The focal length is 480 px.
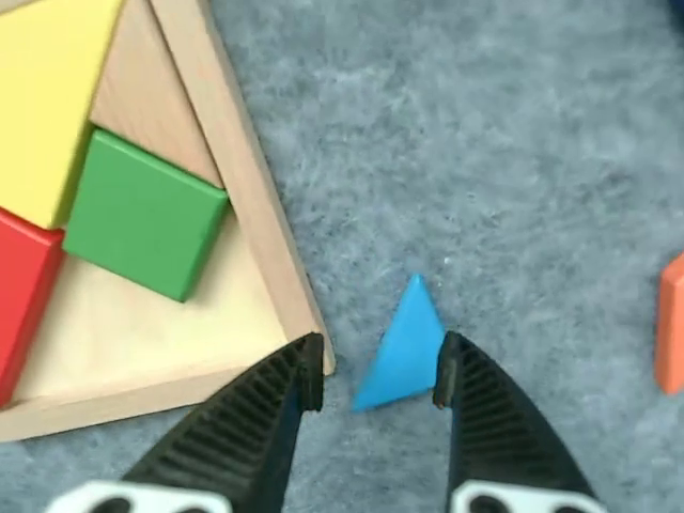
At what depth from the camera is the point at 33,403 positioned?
15.5 cm

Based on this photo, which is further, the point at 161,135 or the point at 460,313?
the point at 460,313

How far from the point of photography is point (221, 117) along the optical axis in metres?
0.115

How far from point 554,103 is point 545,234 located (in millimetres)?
33

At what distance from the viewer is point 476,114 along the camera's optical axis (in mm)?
119

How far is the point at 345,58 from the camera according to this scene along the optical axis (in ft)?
0.380

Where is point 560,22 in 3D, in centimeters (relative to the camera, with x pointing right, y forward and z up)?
(4.7, 11.0, 5.3)

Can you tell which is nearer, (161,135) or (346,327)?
(161,135)

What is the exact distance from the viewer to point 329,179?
12.7 cm

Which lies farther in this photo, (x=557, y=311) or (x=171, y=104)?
(x=557, y=311)

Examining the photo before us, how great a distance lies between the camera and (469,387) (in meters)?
0.102

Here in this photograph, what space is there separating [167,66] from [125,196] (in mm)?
34

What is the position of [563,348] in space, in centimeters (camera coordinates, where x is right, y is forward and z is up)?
(6.1, 14.1, -2.7)

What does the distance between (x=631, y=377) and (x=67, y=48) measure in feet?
0.564

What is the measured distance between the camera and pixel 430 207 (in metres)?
0.128

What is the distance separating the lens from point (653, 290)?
0.132 meters

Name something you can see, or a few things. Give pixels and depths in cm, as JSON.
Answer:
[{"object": "tray", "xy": [237, 160], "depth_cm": 11.8}]

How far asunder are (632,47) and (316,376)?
0.346 feet
